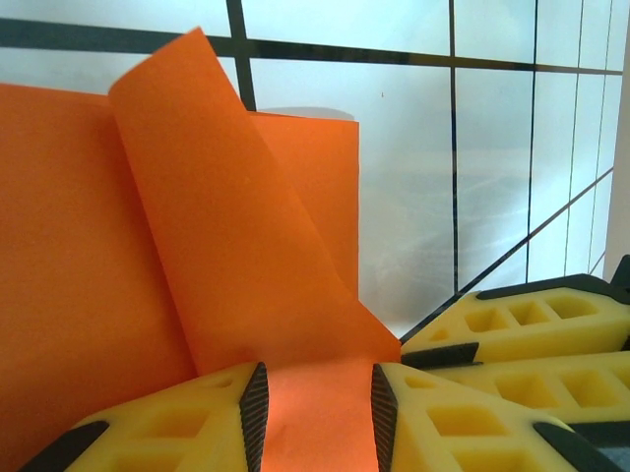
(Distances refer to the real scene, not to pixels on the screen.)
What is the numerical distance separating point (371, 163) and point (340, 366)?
0.201 ft

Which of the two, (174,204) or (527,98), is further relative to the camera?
(527,98)

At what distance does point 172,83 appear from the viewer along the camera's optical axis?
6.7 centimetres

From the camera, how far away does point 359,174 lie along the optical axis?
0.12 metres

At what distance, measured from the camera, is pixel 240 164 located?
7.6 cm

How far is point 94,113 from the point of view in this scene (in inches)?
2.59

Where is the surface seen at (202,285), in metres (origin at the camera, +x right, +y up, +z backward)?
(-0.023, -0.010, -0.080)

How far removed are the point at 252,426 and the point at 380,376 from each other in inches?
1.13

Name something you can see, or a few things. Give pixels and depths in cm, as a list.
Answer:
- paper [89, 246]: 6.8 cm

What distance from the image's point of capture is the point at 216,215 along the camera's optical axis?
0.251 feet

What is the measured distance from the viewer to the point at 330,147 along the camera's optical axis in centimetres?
10.6

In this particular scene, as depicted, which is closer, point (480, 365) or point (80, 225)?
point (80, 225)

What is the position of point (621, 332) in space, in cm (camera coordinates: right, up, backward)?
(8.0, -2.5, -10.0)

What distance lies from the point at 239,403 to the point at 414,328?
3.91 inches

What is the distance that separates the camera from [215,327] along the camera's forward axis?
84 mm

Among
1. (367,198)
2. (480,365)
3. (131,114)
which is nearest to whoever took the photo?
(131,114)

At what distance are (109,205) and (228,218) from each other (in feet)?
0.07

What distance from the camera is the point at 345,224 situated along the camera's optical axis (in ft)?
0.37
